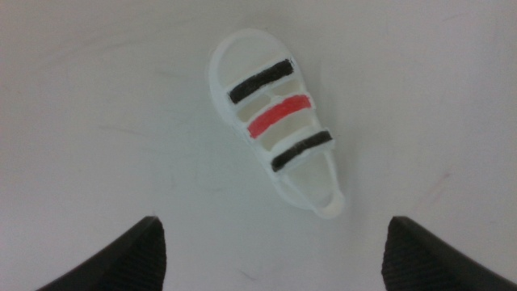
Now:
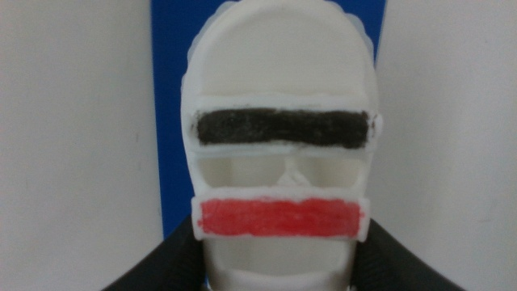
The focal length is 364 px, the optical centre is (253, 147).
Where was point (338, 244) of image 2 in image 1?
moved
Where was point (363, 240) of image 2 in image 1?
on the gripper
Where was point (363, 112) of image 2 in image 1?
moved
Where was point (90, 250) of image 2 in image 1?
out of view
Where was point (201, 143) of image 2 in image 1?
moved
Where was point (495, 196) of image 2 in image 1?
out of view
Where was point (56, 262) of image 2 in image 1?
out of view
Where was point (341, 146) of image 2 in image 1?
moved
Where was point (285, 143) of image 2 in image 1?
moved
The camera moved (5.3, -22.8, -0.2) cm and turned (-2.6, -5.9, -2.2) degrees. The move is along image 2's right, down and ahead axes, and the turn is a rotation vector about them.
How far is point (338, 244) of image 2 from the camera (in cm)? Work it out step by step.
Match in image 1: it moved, so can't triangulate
Estimated depth ≈ 9.0 cm
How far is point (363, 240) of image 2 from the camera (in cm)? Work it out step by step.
Match in image 1: it moves with the camera, so can't triangulate
Estimated depth ≈ 10.1 cm
